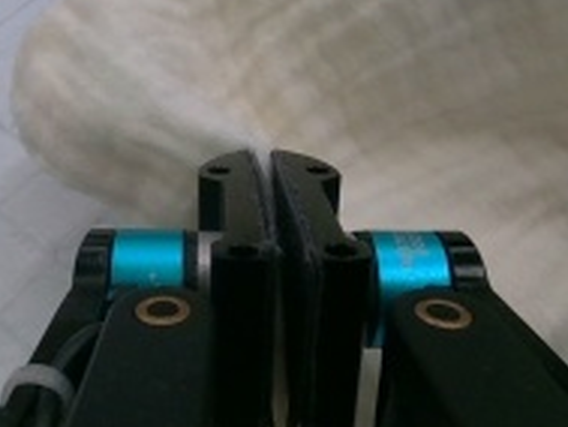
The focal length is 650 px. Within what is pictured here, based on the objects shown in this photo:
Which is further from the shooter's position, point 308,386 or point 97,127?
point 97,127

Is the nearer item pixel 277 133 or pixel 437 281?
pixel 437 281

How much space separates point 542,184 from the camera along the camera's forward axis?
15.5 centimetres

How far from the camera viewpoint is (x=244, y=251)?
0.082 m

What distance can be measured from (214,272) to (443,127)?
0.308ft

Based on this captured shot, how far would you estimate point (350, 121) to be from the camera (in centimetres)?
15.8

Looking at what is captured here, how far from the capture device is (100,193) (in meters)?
0.134

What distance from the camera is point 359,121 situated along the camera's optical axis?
15.8 centimetres

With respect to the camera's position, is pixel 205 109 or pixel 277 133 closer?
pixel 205 109

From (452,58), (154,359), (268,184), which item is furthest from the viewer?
(452,58)

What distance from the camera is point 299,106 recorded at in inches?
6.10

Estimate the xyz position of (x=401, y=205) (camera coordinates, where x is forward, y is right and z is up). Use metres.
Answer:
(0.152, 0.026, 0.002)

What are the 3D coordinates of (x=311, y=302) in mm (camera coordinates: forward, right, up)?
(81, 3, -11)

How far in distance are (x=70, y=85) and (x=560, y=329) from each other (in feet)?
0.357

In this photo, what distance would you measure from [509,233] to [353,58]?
0.052 metres

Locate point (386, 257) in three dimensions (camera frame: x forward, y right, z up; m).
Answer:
(0.085, 0.013, -0.005)

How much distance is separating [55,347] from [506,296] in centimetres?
9.5

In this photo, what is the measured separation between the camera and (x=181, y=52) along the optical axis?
0.465 feet

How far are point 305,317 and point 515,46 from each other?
9.6 centimetres

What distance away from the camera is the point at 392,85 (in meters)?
0.155

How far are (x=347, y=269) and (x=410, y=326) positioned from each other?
1.0 cm

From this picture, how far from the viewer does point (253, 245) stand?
8.2 cm

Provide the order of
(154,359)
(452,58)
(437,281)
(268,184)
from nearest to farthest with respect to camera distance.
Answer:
(154,359) < (437,281) < (268,184) < (452,58)
